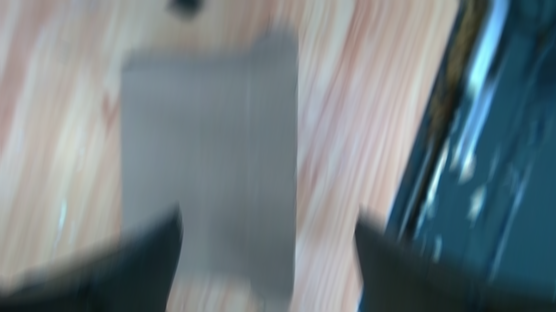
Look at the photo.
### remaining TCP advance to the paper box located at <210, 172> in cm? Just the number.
5.6

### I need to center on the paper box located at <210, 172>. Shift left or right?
left

